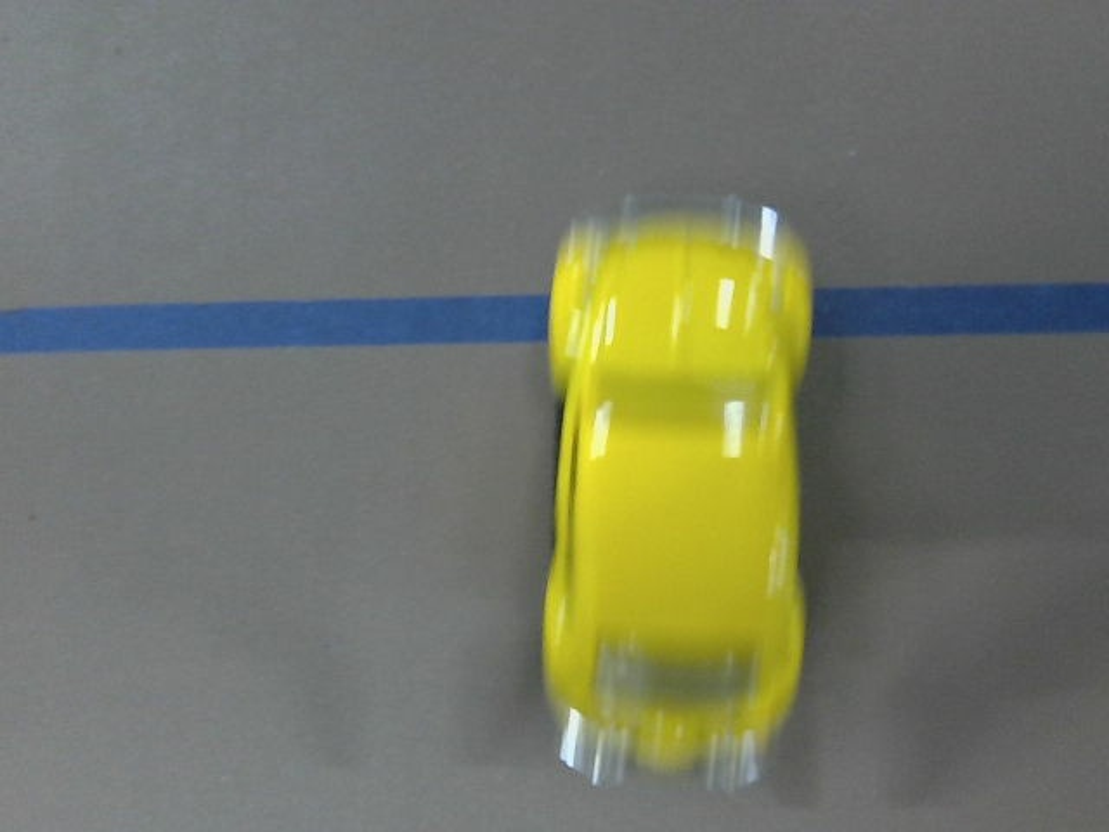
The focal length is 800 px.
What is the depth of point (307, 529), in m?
0.174
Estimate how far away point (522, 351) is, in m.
0.173
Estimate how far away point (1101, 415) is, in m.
0.163
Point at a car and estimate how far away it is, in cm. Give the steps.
Location: (680, 325)
Edges: (556, 489), (797, 495)
Apparent span = sqrt((797 - 556)**2 + (495 - 489)**2) = 241 px
True span ~ 4.0 cm
Depth = focal length * true span / apparent span = 800 * 4.0 / 241 = 13.3 cm
